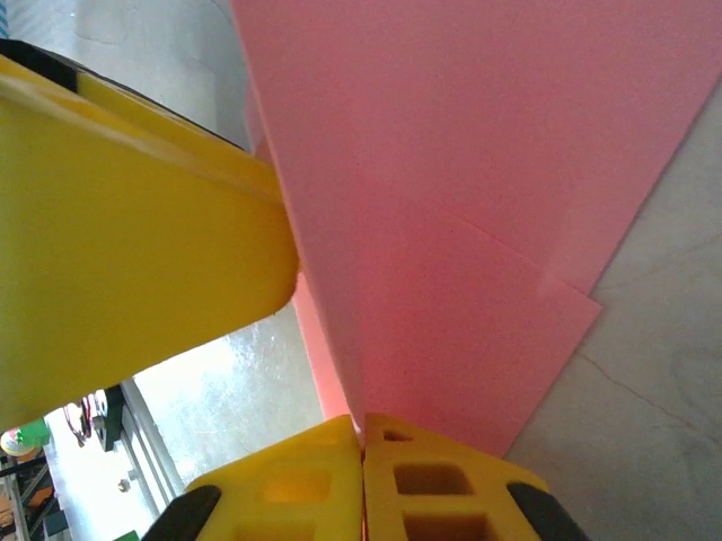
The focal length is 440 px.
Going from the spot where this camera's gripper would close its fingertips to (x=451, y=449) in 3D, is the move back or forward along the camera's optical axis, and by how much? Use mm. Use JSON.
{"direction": "back", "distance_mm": 19}

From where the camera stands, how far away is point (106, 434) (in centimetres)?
32.3

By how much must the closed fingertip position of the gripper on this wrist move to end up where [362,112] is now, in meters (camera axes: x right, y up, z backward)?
(0.000, 0.070, -0.004)

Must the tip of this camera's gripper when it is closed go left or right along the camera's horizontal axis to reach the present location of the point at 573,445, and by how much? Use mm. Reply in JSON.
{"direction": "right", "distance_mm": 36}

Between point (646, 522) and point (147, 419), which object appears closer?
point (646, 522)

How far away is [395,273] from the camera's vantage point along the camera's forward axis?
0.10 metres

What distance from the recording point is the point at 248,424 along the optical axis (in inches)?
6.52

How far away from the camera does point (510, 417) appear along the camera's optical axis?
0.08 metres

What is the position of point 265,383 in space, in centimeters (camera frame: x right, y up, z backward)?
(-3.1, -3.8, -15.1)

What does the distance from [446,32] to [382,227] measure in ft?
0.13

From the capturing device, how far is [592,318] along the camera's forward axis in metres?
0.07

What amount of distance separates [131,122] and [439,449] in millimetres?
89

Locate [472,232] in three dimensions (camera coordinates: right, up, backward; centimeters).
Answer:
(2.1, 0.7, -8.2)

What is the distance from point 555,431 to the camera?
77 millimetres

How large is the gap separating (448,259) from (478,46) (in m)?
0.04

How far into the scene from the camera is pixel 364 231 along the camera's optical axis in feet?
0.33

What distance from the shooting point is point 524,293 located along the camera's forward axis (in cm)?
7.7

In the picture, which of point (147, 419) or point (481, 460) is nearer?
point (481, 460)

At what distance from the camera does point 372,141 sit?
0.10 m

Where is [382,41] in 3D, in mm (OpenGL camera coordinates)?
(6, 47, -90)

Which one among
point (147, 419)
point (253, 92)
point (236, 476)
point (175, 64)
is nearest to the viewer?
point (236, 476)

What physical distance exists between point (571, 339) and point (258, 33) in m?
0.11

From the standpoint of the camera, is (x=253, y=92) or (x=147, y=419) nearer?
(x=253, y=92)

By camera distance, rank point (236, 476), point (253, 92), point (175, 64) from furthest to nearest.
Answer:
point (175, 64) → point (253, 92) → point (236, 476)

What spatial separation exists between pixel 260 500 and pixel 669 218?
0.07 meters

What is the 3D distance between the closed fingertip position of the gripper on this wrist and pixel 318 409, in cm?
4.0
